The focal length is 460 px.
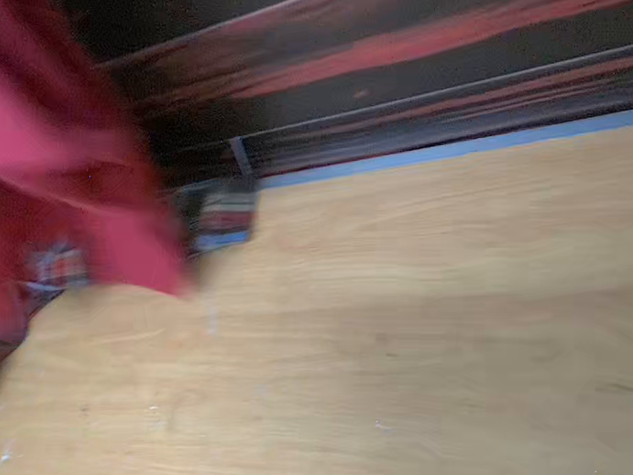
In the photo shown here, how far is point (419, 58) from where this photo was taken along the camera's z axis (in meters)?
0.443

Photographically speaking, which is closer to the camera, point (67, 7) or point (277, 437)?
point (277, 437)

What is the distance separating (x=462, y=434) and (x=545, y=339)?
83 mm

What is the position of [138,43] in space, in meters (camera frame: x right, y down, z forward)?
(-0.166, -0.168, 0.422)

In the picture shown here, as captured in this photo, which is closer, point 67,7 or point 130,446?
point 130,446

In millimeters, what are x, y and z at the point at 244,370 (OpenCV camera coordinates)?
(-58, 100, 360)

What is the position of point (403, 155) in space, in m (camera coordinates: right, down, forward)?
(0.074, -0.070, 0.481)

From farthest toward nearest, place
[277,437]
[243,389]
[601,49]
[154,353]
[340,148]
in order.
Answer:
[340,148] > [601,49] > [154,353] > [243,389] > [277,437]

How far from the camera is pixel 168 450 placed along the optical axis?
1.066 ft

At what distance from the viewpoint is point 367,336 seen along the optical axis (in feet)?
1.191

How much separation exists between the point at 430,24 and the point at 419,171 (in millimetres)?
111

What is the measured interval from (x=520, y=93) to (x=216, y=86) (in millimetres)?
267

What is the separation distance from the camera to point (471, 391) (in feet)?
1.064

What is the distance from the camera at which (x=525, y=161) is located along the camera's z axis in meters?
0.446

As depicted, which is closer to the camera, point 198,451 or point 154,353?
point 198,451

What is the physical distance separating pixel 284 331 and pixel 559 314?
0.185 m

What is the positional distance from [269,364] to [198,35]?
0.908 feet

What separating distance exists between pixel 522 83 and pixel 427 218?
0.444ft

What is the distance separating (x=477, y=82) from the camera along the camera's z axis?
0.460 metres

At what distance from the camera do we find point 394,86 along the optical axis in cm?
46.0

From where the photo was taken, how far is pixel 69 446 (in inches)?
13.32

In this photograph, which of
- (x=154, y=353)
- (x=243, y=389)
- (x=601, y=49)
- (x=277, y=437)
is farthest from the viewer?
(x=601, y=49)

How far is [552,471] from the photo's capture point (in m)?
0.287
